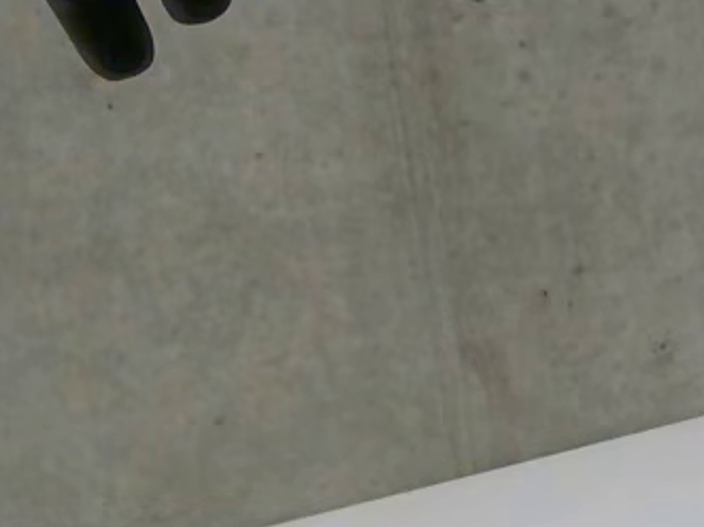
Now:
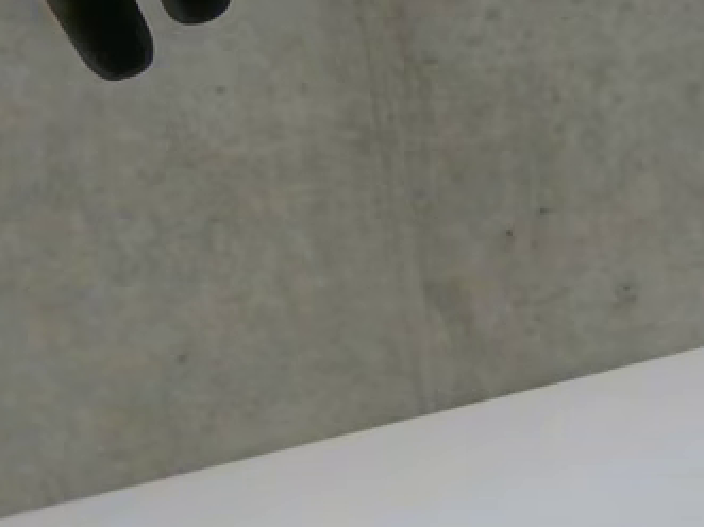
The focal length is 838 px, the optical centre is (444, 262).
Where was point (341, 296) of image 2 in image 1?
[377, 357]
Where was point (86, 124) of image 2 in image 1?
[127, 190]
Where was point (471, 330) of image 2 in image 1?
[507, 390]
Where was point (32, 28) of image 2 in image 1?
[78, 98]
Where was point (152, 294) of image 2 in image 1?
[190, 357]
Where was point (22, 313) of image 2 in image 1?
[63, 377]
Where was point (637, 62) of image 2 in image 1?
[670, 121]
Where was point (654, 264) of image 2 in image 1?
[691, 322]
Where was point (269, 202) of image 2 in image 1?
[305, 265]
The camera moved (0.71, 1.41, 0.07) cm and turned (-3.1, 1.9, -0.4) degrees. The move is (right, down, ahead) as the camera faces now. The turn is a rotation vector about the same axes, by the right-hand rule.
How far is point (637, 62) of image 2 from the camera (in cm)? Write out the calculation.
Same point in image 1: (670, 121)
Lens distortion: small
Corrected for the turn = (670, 121) rotated by (3.1, -1.9, 0.4) degrees = (644, 77)
Disparity in y = 77 − 62 = 15 px
Pixels from centre = 77 − 262 = -185 px
Depth = (focal length × move down − pixels from centre × move ahead) / disparity = (838 × 1.41 − (-185) × 0.07) / 15 = (1181.58 − (-12.95)) / 15 = 1194.53 / 15 = 79.6 cm
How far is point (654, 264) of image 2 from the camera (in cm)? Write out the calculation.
Same point in image 1: (691, 322)
Lens distortion: small
Corrected for the turn = (691, 322) rotated by (3.1, -1.9, 0.4) degrees = (660, 278)
Disparity in y = 278 − 264 = 14 px
Pixels from centre = 278 − 262 = 16 px
Depth = (focal length × move down − pixels from centre × move ahead) / disparity = (838 × 1.41 − 16 × 0.07) / 14 = (1181.58 − 1.12) / 14 = 1180.46 / 14 = 84.3 cm
